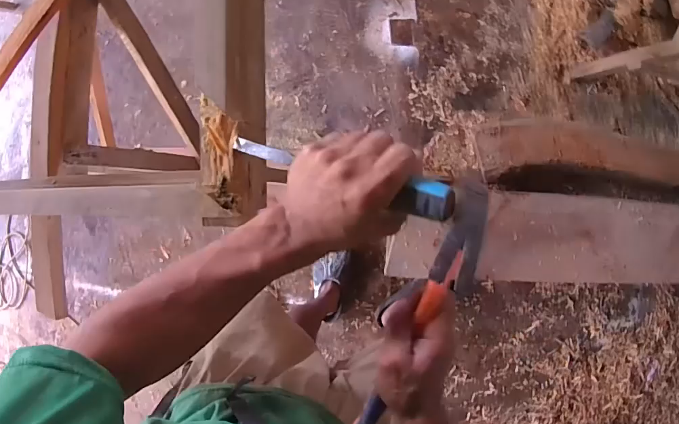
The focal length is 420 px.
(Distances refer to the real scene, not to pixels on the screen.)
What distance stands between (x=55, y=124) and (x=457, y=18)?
122.6cm

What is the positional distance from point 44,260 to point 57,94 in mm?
287

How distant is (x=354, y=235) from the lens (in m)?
0.318

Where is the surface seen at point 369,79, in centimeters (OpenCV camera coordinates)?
(10.9, -42.4, 129.8)

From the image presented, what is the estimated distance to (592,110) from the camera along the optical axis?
4.207ft

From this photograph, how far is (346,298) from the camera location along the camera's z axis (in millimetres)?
1331

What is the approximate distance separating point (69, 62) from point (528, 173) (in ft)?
4.007

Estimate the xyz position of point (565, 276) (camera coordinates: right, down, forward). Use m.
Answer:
(0.660, 0.174, 1.065)

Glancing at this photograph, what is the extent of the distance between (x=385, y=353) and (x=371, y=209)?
0.135 meters

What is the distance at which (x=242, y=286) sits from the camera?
33.0cm

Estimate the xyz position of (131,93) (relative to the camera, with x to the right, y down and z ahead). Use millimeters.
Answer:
(-774, -464, 1401)

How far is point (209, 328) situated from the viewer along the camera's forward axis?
33.0 cm

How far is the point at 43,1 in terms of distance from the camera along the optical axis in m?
0.349

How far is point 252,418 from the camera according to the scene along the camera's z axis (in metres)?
0.470

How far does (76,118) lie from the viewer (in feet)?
1.990

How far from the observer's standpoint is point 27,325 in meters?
1.461
